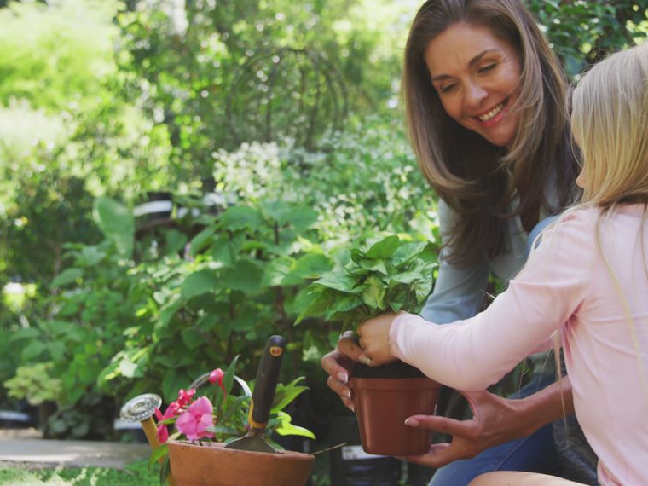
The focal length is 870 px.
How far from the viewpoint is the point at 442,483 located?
186 centimetres

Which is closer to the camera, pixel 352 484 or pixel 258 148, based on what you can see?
pixel 352 484

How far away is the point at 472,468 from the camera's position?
73.4 inches

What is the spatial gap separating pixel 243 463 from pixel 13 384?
306cm

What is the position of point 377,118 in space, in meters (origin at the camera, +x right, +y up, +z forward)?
(0.24, 0.57, 3.96)

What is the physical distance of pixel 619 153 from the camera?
4.20 feet

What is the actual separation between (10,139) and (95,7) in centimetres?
378

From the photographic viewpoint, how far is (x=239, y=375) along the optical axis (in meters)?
3.03

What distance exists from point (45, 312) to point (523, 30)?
5.27 metres

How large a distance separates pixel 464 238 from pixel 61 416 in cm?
252

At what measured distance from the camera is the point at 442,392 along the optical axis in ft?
9.18

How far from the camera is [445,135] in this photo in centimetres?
227

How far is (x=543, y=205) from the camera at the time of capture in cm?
206

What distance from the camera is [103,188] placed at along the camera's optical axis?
20.9ft

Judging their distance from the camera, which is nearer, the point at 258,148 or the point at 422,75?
the point at 422,75

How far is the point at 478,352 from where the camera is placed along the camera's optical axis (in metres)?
1.32

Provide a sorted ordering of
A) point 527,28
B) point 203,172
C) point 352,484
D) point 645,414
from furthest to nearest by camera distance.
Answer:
point 203,172 > point 352,484 > point 527,28 > point 645,414

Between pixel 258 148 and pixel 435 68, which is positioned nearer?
pixel 435 68

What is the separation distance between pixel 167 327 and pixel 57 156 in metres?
3.55

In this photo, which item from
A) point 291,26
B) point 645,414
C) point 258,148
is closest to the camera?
point 645,414

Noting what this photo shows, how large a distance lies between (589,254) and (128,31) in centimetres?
465

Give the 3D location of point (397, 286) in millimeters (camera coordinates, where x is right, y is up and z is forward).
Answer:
(134, -78, 1571)

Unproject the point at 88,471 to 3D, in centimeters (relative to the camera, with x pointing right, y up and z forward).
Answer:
(-74, -71, 274)
